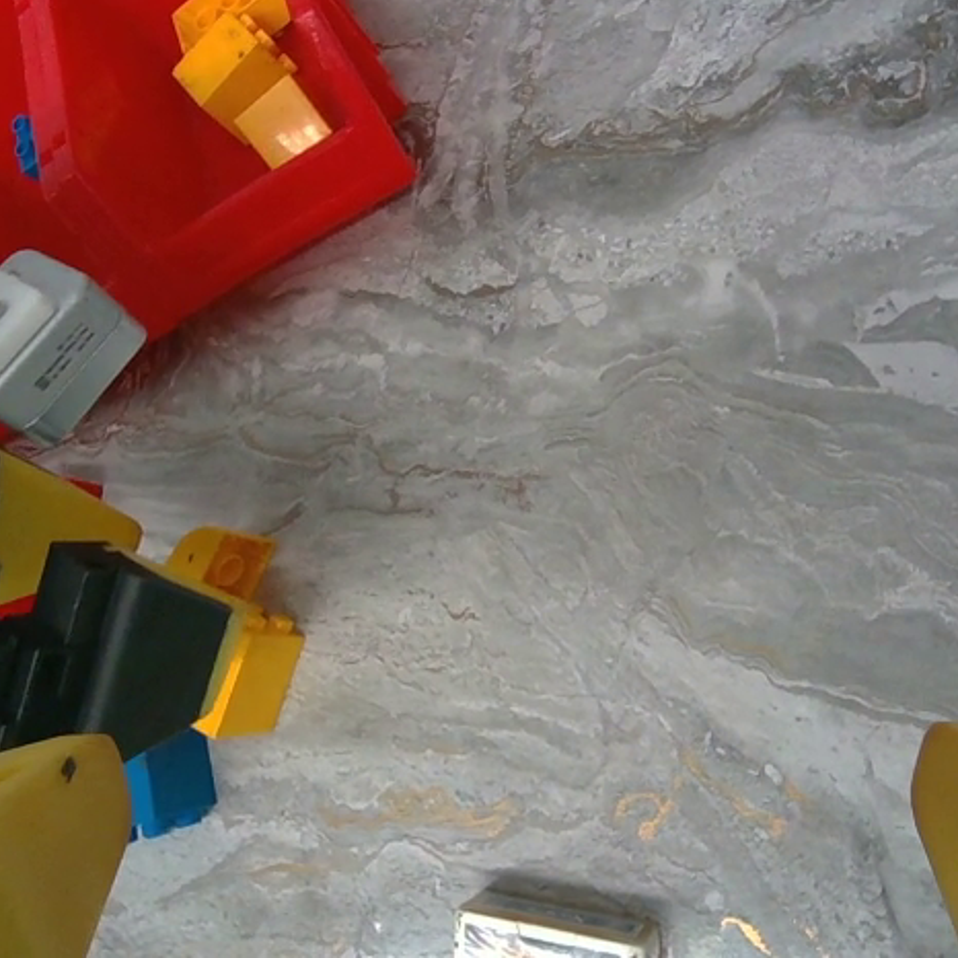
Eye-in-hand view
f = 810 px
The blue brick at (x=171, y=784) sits ten inches from the gripper's fingertips.
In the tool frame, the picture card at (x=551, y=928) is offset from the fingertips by zero inches right, six inches down and three inches forward.
